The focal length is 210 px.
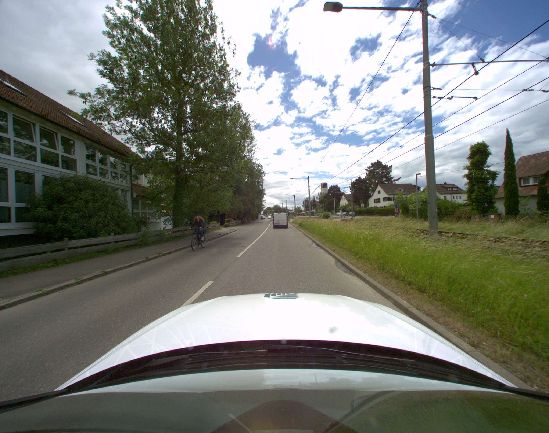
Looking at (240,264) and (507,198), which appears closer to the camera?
(240,264)

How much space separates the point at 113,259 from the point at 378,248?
947 centimetres

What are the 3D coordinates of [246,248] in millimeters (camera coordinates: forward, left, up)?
(9588, 1491, -1557)

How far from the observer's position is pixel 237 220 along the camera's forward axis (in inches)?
1516

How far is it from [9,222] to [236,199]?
95.7 feet

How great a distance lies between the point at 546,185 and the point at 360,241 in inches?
1020

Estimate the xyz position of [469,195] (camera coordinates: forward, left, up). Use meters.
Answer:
(23.67, -22.00, 2.24)

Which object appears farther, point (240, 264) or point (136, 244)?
point (136, 244)

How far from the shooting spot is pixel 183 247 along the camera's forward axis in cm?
1118

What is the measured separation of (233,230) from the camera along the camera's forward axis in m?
23.4

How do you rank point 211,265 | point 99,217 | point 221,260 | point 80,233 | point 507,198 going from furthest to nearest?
point 507,198 > point 99,217 > point 80,233 > point 221,260 > point 211,265

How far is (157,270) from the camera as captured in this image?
6361 millimetres

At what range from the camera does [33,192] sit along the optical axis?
9.80 m

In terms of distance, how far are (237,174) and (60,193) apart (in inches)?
410

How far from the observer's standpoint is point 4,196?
8536 mm

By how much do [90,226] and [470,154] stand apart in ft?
113

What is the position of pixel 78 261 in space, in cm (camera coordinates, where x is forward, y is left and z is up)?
(782, 761, -172)

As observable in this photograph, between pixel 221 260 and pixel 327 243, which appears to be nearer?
pixel 221 260

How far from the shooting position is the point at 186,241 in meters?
13.3

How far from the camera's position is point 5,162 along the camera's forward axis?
26.8 ft

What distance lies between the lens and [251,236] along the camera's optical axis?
52.1 ft

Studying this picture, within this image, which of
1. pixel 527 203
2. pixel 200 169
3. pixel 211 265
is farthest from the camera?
pixel 527 203

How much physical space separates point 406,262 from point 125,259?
9.36 m
